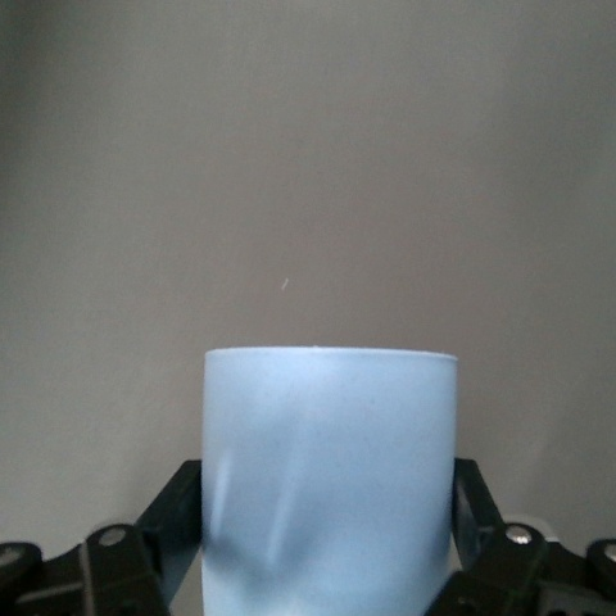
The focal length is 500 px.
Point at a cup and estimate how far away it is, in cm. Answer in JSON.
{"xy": [330, 442], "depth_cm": 11.9}
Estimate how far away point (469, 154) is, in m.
0.512
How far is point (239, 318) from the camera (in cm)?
53.6
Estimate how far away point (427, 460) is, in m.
0.126
